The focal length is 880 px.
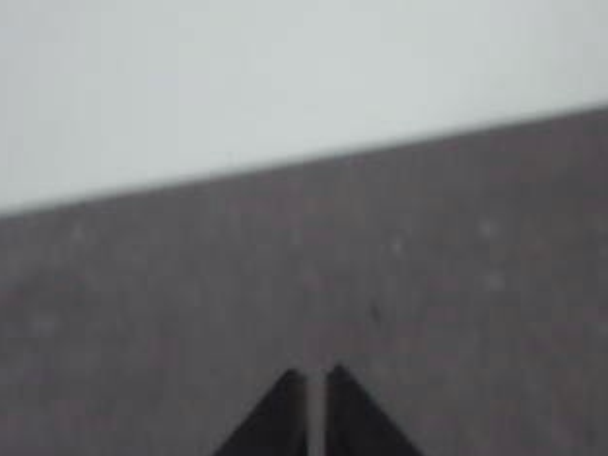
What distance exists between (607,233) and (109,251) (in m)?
0.358

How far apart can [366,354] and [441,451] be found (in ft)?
0.305

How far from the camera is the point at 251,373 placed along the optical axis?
1.634 ft

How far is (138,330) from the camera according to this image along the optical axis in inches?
22.04

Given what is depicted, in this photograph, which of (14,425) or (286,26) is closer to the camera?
(14,425)

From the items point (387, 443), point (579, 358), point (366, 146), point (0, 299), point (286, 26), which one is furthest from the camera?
point (366, 146)

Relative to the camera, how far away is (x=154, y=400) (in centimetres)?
49.0

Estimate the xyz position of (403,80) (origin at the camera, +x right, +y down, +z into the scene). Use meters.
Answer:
(0.086, -0.128, 0.758)

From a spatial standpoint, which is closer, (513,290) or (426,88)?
(513,290)

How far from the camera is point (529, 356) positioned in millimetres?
472

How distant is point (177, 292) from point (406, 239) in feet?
0.531

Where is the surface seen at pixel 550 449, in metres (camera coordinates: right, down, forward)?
(0.112, 0.101, 0.406)

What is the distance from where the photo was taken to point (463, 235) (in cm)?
60.5

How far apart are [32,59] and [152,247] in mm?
194

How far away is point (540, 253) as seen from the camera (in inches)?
22.43

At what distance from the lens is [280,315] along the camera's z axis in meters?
0.550

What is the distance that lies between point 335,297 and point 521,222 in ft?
0.487

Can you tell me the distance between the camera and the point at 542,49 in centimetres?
76.0

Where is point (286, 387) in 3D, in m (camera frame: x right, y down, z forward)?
(-0.002, 0.020, 0.115)

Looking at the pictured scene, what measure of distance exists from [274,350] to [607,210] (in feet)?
0.848

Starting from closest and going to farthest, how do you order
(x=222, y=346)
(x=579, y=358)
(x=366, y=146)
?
(x=579, y=358) → (x=222, y=346) → (x=366, y=146)

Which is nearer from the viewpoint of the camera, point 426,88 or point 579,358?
point 579,358

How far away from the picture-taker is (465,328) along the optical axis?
0.505m
